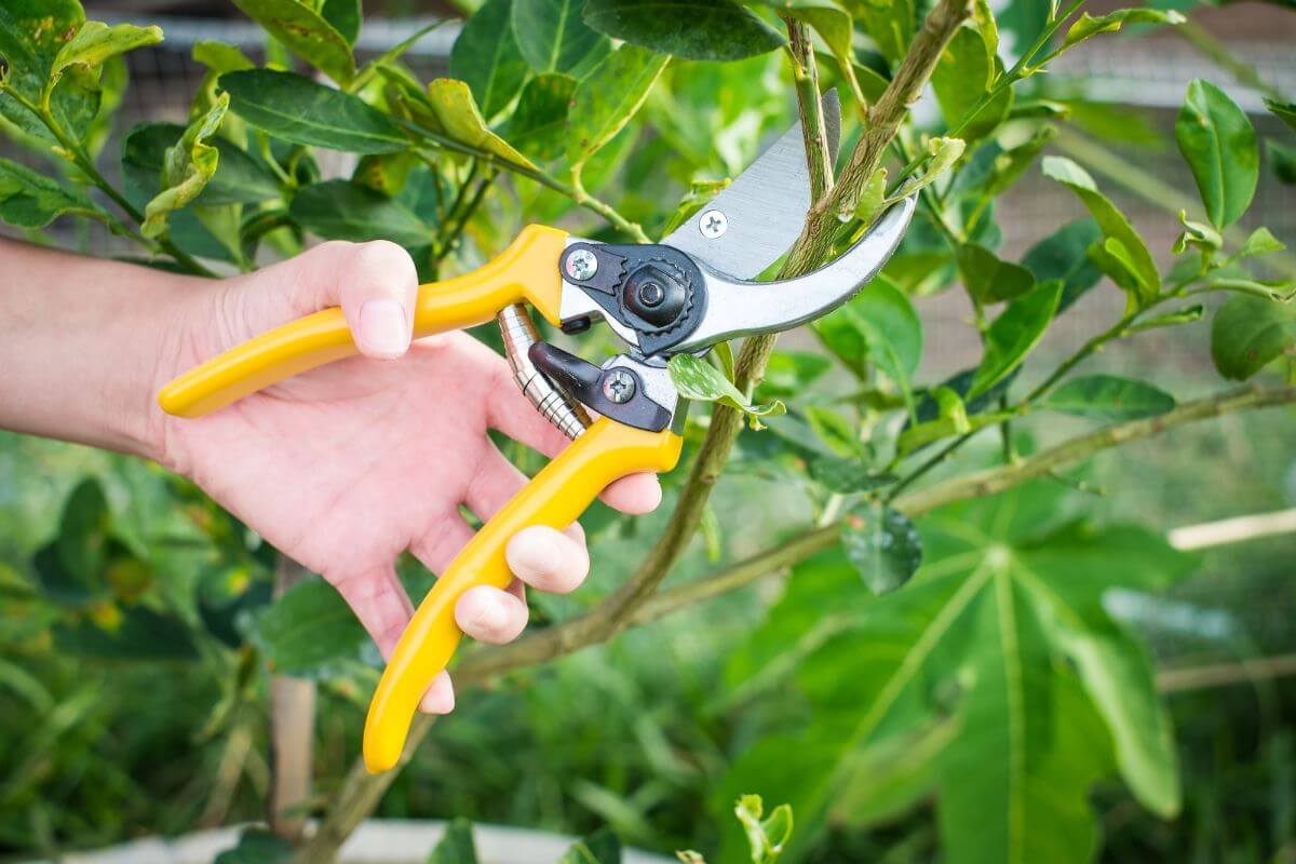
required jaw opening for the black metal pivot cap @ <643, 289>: 24 mm
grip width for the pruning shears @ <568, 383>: 71 mm
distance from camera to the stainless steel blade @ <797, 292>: 441 mm
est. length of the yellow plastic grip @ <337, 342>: 117 mm
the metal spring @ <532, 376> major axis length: 41 mm
